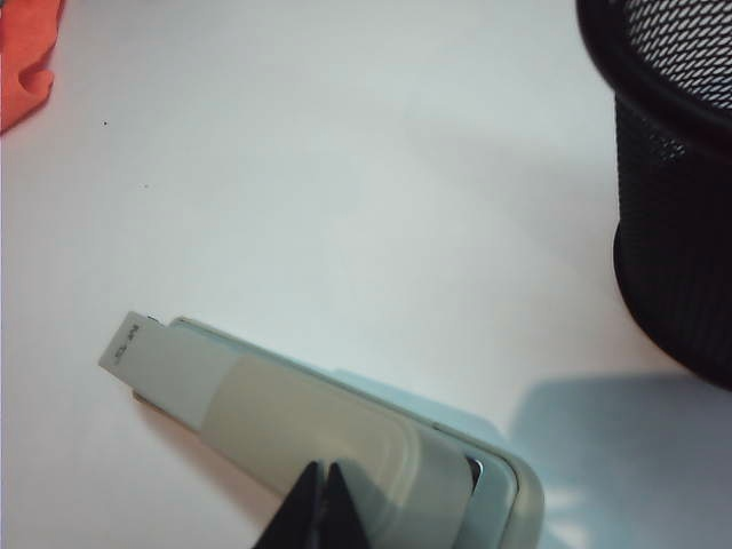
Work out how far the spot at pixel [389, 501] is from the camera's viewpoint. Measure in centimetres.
10.5

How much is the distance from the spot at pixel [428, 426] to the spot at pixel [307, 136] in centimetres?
15.4

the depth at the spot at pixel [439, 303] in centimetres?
18.0

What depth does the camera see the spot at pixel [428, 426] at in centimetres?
15.9

